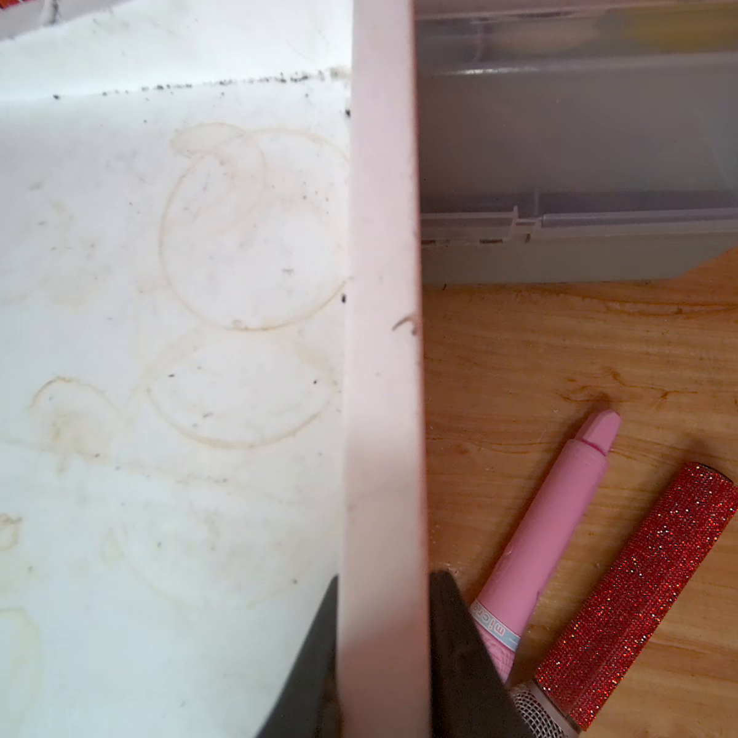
How long is the red glittery cylinder at 585,665, as best you can tell? about 18.2 cm
The red glittery cylinder at 585,665 to the pink microphone at 503,606, how far? about 5.8 cm
